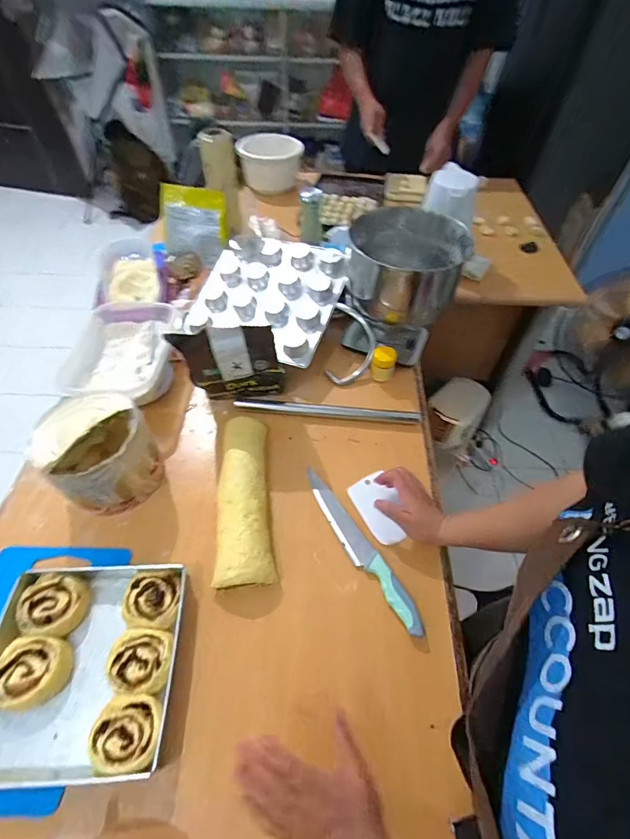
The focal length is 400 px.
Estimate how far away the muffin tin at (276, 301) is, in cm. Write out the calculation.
Edges: (209, 275), (332, 314)
Real span ≈ 28.0 cm
Apparent span = √((332 - 209)² + (314 - 275)²) = 129 px
Distance = focal length · real span / apparent span = 400 · 28.0 / 129 = 86.8 cm
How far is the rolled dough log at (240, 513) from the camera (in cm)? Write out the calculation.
Edges: (244, 416), (244, 585)
Real span ≈ 27.6 cm
Apparent span = 585 - 416 = 169 px
Distance = focal length · real span / apparent span = 400 · 27.6 / 169 = 65.3 cm
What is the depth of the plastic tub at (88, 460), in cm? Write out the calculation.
Edges: (28, 453), (161, 454)
Real span ≈ 21.1 cm
Apparent span = √((161 - 28)² + (454 - 453)²) = 133 px
Distance = focal length · real span / apparent span = 400 · 21.1 / 133 = 63.5 cm
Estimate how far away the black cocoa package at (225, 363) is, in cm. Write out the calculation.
Edges: (168, 342), (273, 336)
Real span ≈ 18.9 cm
Apparent span = √((273 - 168)² + (342 - 336)²) = 105 px
Distance = focal length · real span / apparent span = 400 · 18.9 / 105 = 72.0 cm
